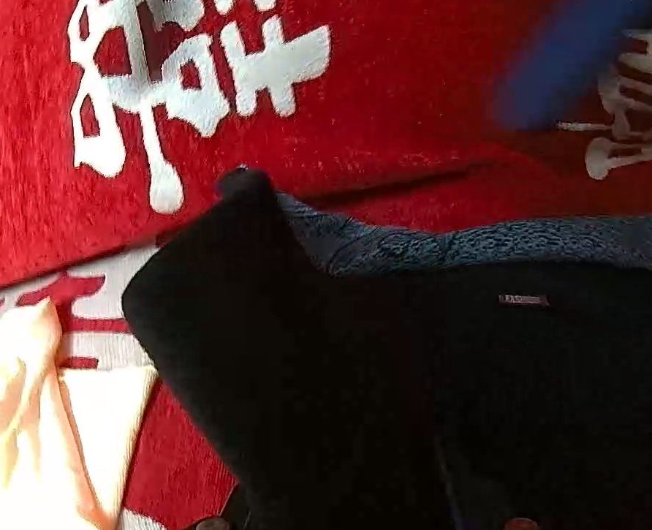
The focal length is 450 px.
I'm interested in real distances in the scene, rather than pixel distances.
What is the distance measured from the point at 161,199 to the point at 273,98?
9.1 centimetres

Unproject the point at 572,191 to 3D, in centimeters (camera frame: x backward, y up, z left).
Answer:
(-24.6, 4.9, -14.9)

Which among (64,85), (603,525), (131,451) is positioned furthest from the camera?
(64,85)

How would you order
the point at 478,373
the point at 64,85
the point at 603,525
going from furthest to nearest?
the point at 64,85, the point at 478,373, the point at 603,525

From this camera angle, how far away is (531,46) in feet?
0.723

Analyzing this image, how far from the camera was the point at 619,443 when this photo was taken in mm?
120

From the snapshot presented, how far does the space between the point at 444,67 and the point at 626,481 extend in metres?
0.220

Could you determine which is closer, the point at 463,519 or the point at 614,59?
the point at 463,519

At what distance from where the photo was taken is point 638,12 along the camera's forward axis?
7.49 inches

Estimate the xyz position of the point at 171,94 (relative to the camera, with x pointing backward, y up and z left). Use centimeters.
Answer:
(-24.2, 10.1, 9.1)

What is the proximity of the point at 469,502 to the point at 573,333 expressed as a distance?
10.2 cm

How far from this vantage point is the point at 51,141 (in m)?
0.266

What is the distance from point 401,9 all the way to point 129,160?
0.594 ft

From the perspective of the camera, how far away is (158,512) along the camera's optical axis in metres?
0.165

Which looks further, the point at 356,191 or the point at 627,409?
the point at 356,191

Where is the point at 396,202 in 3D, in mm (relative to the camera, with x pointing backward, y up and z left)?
(-266, 37, -41)

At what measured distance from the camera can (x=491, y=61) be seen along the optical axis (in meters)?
0.228

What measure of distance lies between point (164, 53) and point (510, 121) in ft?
0.679

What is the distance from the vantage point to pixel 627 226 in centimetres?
18.0

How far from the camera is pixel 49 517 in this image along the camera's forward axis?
17.2 centimetres

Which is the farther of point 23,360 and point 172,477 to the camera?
point 23,360

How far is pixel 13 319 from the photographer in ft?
1.004

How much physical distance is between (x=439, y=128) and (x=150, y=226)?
0.189 m
